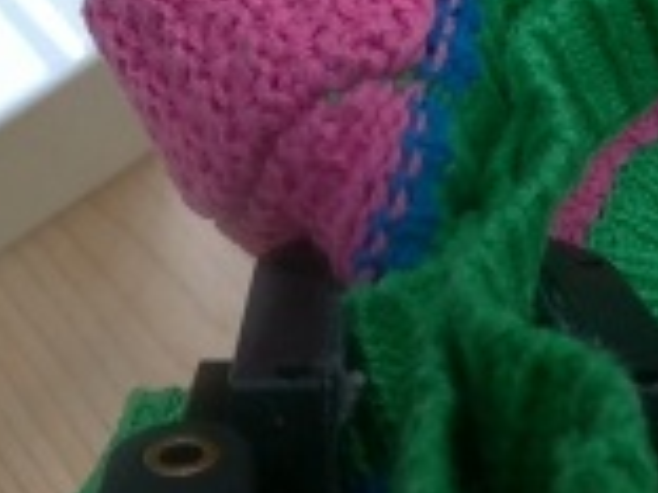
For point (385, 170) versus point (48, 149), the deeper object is point (48, 149).
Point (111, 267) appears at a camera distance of 10.4 in.
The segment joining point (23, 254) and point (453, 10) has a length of 7.8 in.
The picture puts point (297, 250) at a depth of 3.7 in.
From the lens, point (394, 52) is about 3.5 in away.
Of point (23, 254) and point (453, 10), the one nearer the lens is point (453, 10).
